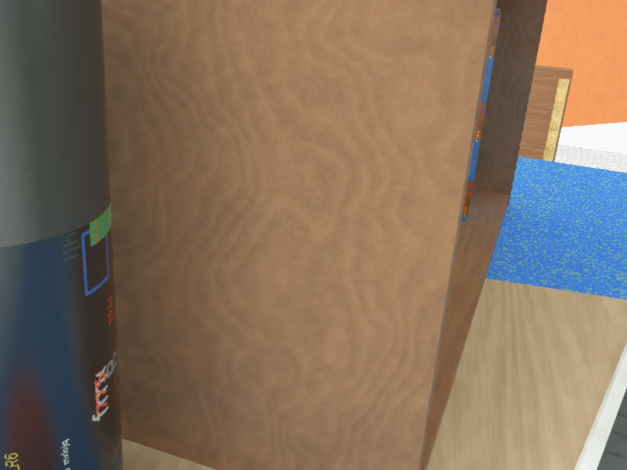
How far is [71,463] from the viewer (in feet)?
0.901

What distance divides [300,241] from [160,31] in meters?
0.104

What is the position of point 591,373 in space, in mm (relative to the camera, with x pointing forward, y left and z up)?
(472, -181, -91)

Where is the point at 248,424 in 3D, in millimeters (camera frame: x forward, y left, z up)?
(342, 32, -92)

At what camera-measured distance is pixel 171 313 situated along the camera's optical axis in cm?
33.4

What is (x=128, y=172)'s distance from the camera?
1.030 feet

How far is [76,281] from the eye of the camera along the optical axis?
25.1 centimetres

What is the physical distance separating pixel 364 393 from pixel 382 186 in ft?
0.314

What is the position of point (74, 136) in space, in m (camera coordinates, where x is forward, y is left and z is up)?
(0.233, 0.080, 0.033)

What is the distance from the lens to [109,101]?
30.4 cm

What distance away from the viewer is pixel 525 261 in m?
0.636

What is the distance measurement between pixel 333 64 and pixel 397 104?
2.8 cm

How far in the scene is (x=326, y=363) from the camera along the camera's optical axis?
0.314 m

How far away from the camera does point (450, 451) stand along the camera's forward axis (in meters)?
0.388

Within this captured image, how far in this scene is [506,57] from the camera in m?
0.715

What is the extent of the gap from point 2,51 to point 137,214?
0.124 m
